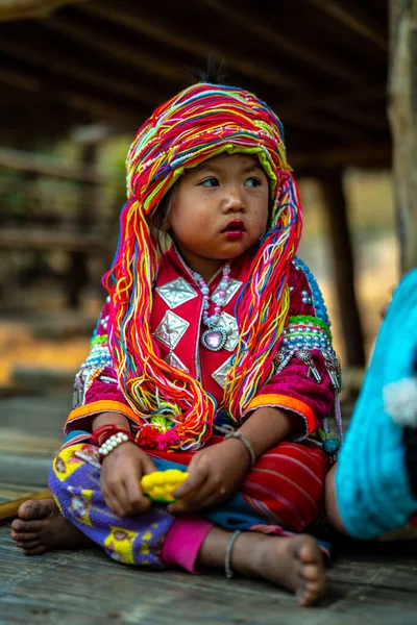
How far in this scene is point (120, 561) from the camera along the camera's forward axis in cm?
164

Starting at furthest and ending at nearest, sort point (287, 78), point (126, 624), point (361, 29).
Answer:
point (287, 78) > point (361, 29) > point (126, 624)

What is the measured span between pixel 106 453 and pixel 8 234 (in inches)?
227

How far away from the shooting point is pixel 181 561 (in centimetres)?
153

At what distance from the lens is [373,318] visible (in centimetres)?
1291

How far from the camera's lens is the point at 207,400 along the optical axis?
1718 millimetres

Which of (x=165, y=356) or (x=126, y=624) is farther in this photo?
(x=165, y=356)

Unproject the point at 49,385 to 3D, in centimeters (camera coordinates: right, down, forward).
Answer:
(-111, 52, 519)

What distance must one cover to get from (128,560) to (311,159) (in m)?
5.41

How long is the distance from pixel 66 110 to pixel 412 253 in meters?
4.33

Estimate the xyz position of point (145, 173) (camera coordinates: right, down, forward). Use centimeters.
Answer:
(-16, -35, 186)

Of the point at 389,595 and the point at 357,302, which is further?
the point at 357,302

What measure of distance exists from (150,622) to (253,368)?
64 centimetres

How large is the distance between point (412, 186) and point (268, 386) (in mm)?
1435

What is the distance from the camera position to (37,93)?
5.04 meters

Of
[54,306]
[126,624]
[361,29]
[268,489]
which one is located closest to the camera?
[126,624]

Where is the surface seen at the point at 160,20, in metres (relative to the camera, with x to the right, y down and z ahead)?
(-0.25, -1.53, 3.88)

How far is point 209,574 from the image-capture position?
1.52 metres

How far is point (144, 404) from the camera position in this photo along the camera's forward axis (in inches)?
70.1

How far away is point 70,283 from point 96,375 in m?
7.60

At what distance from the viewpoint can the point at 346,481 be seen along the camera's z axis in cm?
139

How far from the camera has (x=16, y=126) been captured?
27.0ft

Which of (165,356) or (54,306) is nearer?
(165,356)
